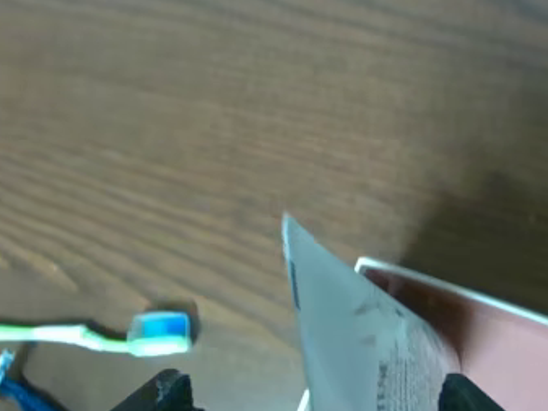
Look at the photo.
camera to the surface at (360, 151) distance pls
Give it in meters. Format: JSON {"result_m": 0.309}
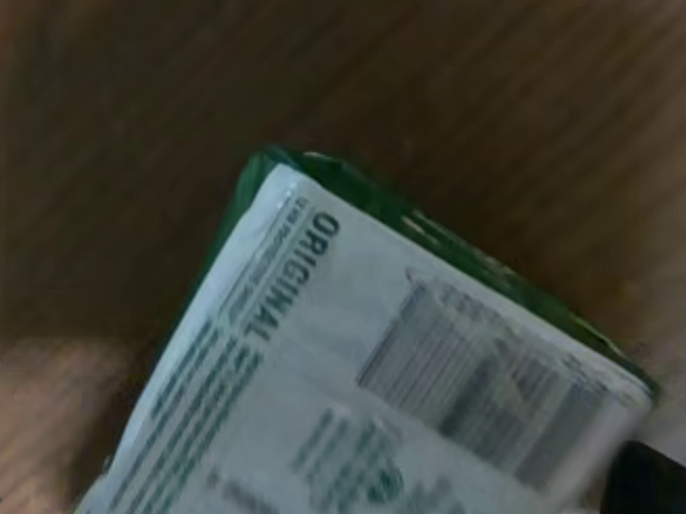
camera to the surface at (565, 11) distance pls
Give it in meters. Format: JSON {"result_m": 0.097}
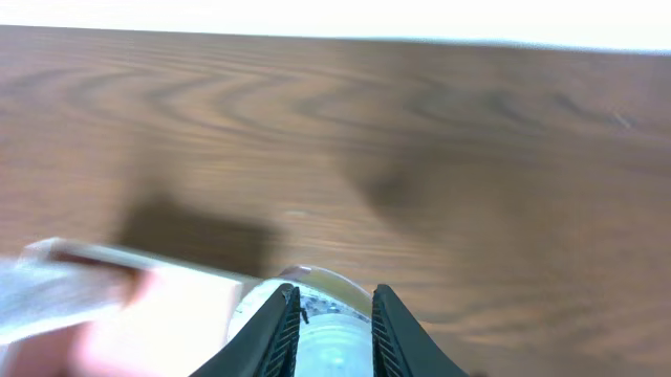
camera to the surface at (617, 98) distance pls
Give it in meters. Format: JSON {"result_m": 0.395}
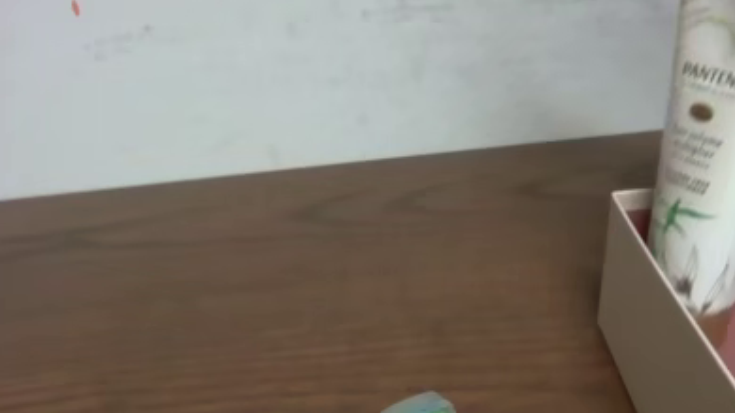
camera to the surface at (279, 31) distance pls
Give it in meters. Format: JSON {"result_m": 0.570}
